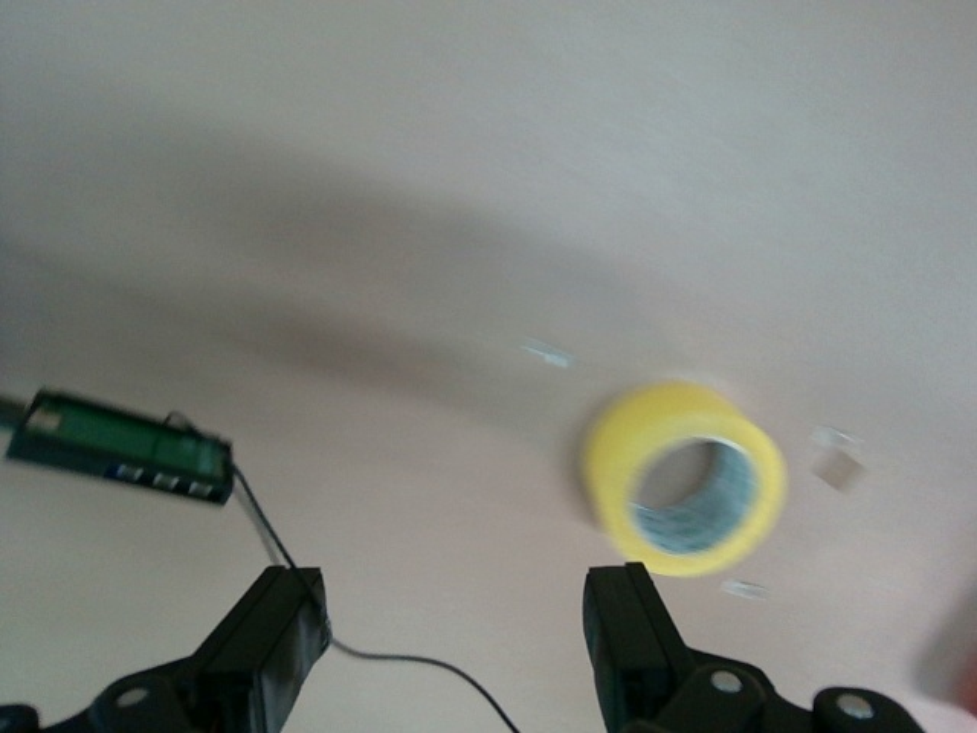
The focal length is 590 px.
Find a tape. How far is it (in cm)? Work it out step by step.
Location: (713, 527)
Edge pixels: (615, 544), (743, 416)
Size in the image = √((743 - 615)² + (544 - 416)²) = 181 px
Physical size ≈ 11.4 cm
Depth = focal length × physical size / size in the image = 590 × 11.4 / 181 = 37.2 cm
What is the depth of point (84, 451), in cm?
24.7
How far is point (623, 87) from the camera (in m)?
0.308
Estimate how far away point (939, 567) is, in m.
0.432
